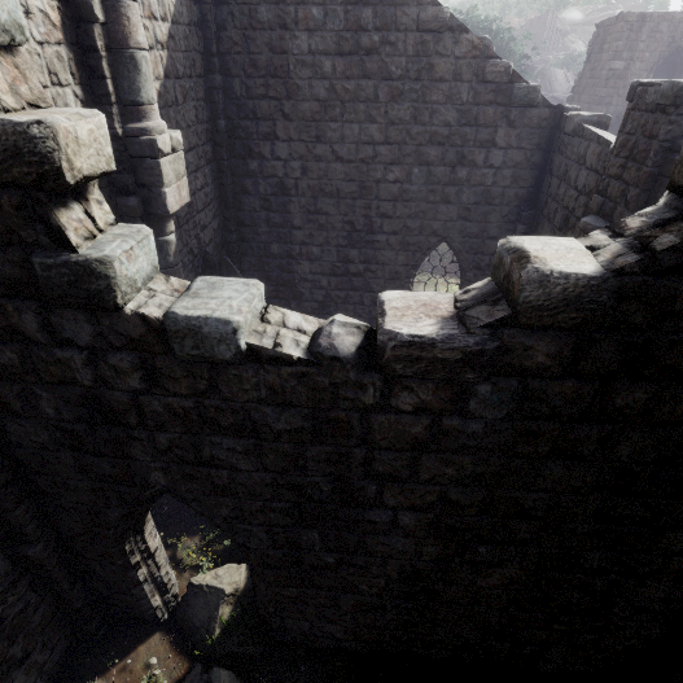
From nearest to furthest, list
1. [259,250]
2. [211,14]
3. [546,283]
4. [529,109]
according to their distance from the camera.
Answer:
[546,283]
[211,14]
[529,109]
[259,250]

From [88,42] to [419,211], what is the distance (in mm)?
8390

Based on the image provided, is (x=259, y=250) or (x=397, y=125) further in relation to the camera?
(x=259, y=250)

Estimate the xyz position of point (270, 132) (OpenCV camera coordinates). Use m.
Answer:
(-1.93, -5.57, 11.14)

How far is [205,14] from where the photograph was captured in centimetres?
975

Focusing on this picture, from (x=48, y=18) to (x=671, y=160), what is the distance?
8723 mm

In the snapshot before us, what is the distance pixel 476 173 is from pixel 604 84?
19.5 metres

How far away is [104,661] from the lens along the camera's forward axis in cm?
643

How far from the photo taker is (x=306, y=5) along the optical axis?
384 inches

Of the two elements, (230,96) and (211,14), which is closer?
(211,14)

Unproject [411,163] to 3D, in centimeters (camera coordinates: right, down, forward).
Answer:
(185, -475, 1130)

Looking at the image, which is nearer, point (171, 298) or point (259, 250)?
point (171, 298)

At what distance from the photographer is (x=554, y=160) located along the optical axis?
419 inches

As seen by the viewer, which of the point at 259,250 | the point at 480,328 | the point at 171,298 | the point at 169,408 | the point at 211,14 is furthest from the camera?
the point at 259,250

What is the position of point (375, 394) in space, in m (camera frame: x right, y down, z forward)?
(0.30, 0.48, 3.76)

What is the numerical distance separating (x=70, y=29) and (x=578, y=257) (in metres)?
7.20

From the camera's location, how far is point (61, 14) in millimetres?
5586

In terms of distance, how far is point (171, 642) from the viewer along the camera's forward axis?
22.1 ft

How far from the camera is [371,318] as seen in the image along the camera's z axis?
13.8m

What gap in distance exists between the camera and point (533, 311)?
3.21 meters

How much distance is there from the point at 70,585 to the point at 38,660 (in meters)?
1.07

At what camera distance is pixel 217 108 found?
10.7 metres

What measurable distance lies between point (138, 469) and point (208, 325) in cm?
225
